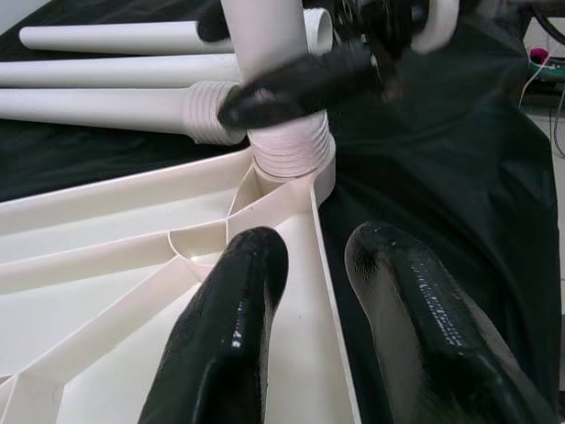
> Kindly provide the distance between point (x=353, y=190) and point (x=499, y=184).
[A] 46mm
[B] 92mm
B
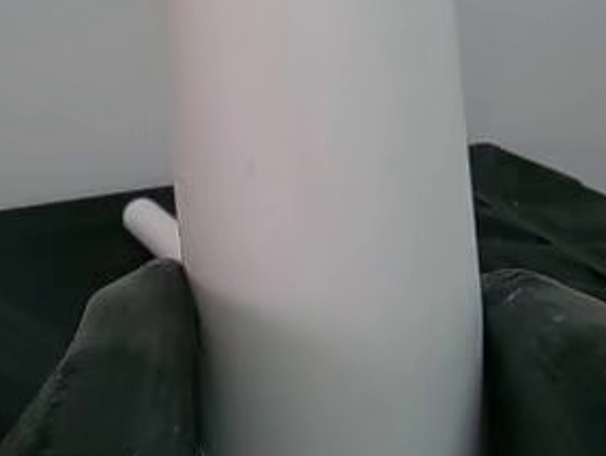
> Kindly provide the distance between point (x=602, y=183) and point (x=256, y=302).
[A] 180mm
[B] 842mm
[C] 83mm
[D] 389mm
B
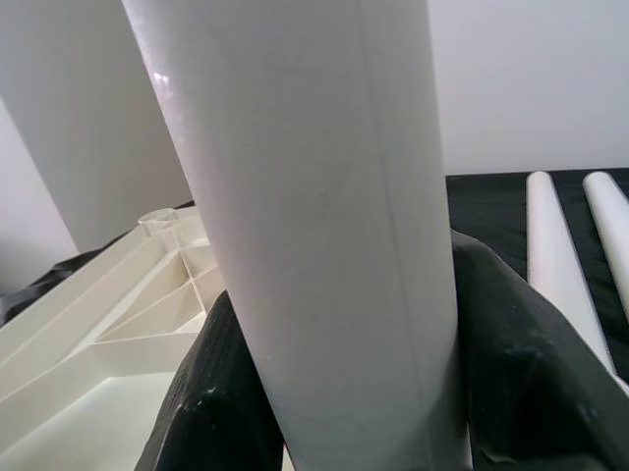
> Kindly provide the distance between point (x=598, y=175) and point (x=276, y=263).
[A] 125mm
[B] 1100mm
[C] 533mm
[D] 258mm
C
